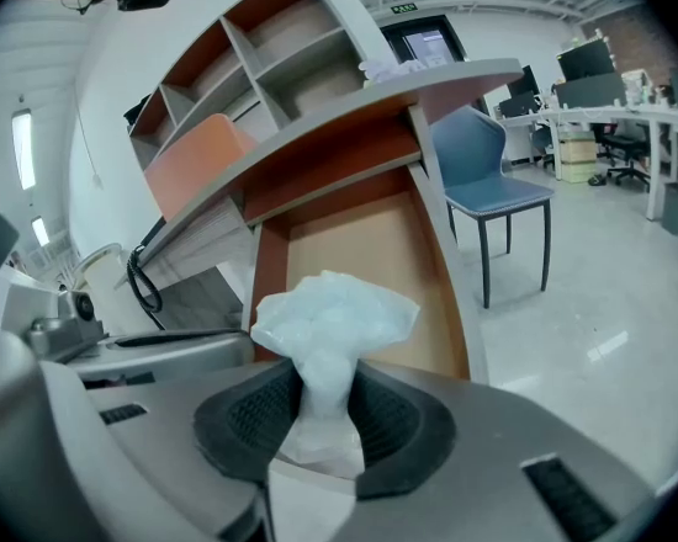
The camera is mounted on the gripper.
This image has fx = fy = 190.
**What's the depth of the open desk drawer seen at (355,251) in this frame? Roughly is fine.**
about 21 centimetres

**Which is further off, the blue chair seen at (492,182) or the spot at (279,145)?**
the blue chair seen at (492,182)

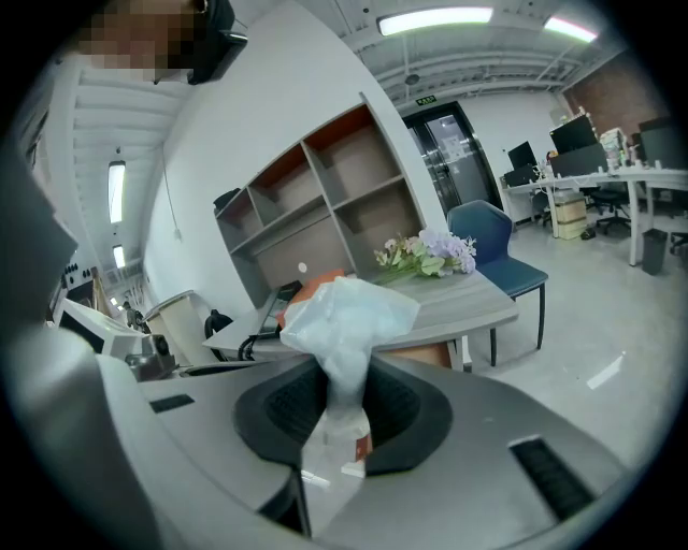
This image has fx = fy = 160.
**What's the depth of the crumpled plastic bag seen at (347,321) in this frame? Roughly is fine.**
about 9 centimetres

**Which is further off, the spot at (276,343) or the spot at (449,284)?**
the spot at (276,343)

